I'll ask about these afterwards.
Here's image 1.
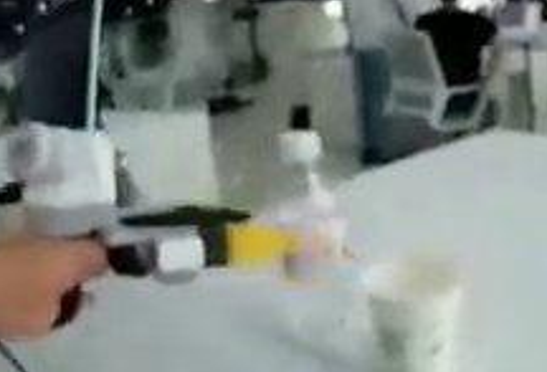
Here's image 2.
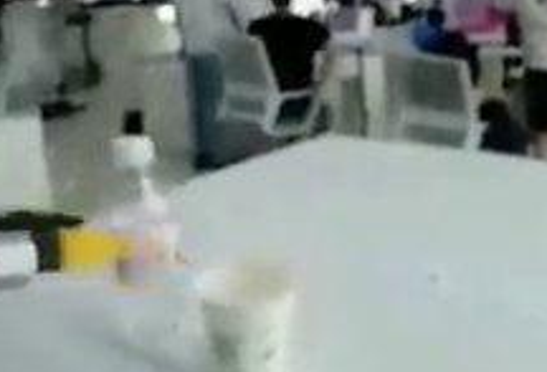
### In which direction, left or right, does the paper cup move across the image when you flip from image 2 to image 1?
right

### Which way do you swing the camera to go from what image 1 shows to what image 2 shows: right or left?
right

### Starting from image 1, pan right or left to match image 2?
right

